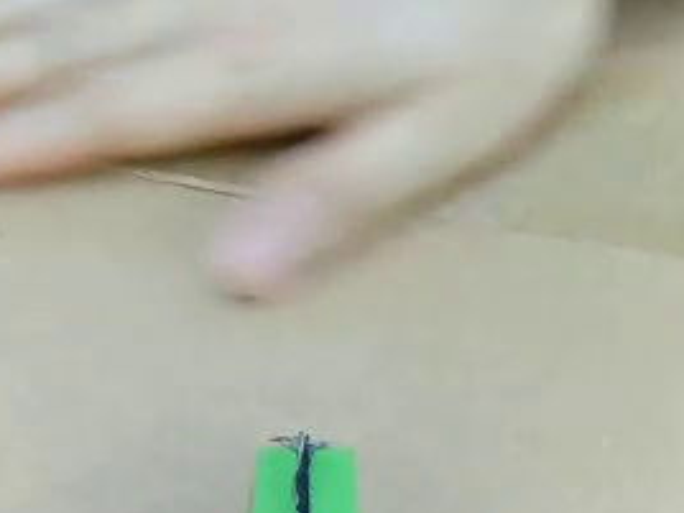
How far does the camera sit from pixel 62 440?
0.167 meters

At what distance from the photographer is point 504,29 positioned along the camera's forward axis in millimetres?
195

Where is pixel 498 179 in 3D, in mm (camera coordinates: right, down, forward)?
(36, -18, 212)

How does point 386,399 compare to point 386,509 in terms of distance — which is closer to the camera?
point 386,509

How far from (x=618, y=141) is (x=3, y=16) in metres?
0.151

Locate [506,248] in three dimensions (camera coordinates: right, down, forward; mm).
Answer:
(37, -2, 203)

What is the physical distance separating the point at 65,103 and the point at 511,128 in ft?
0.320

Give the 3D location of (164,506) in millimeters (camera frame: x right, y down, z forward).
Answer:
(-32, 46, 165)

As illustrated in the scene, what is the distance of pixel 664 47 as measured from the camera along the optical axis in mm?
243

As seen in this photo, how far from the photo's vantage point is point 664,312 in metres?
0.191

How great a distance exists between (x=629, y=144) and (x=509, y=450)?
0.093 m

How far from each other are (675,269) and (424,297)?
0.058 meters

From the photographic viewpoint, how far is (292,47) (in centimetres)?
19.1

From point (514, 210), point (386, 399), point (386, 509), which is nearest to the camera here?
point (386, 509)

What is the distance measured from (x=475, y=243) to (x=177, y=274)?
0.065 metres

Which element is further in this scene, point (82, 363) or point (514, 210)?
point (514, 210)

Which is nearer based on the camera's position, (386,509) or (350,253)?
(386,509)

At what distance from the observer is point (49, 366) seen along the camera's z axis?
0.571 feet

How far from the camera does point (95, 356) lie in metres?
0.177

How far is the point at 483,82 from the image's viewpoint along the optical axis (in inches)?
7.71

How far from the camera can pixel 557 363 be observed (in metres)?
0.186

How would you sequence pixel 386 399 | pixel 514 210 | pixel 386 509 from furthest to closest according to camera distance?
pixel 514 210 > pixel 386 399 > pixel 386 509

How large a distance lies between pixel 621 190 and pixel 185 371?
0.367 feet
